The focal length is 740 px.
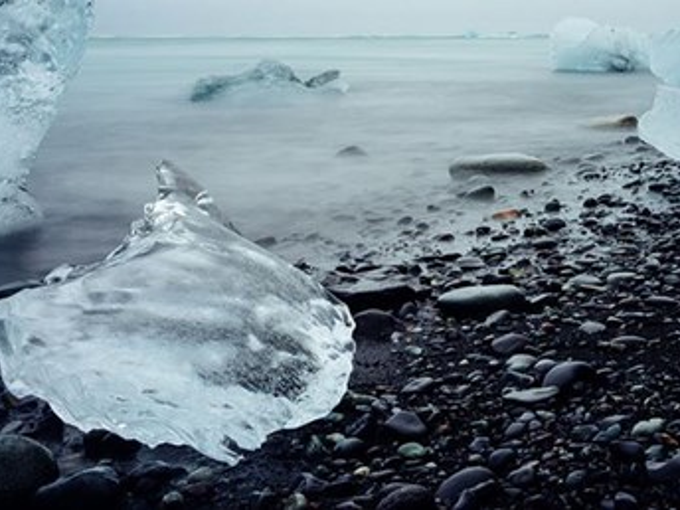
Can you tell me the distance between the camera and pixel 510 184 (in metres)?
5.66

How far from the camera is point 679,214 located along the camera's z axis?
14.1ft

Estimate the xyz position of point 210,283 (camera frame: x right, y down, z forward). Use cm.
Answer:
(-43, 10, 258)

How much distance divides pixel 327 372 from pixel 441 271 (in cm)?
133

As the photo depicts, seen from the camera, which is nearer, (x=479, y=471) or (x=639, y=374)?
(x=479, y=471)

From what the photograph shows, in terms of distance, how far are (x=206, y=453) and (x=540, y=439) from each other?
0.90 m

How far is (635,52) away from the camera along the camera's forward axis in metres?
15.8

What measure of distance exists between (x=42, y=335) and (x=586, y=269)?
2.33 m

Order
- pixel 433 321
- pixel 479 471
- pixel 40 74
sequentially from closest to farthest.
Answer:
pixel 479 471 < pixel 433 321 < pixel 40 74

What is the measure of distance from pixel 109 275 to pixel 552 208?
3.06 m

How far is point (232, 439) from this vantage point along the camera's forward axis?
2105 millimetres

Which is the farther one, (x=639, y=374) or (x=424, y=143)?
(x=424, y=143)

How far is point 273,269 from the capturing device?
2911 millimetres

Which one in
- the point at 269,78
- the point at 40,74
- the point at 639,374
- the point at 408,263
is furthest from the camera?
the point at 269,78

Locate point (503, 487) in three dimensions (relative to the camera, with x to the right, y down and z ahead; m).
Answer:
(0.40, 0.57, 1.80)

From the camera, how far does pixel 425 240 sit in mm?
4311

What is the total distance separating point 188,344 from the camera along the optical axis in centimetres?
228

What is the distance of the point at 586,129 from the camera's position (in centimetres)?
857

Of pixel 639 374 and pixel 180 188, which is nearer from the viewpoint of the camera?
pixel 639 374

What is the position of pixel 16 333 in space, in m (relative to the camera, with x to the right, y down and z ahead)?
(-0.89, 0.22, 2.17)

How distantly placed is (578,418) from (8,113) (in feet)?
14.6

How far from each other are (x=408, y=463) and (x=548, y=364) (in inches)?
26.7

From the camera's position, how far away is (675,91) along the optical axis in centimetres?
544
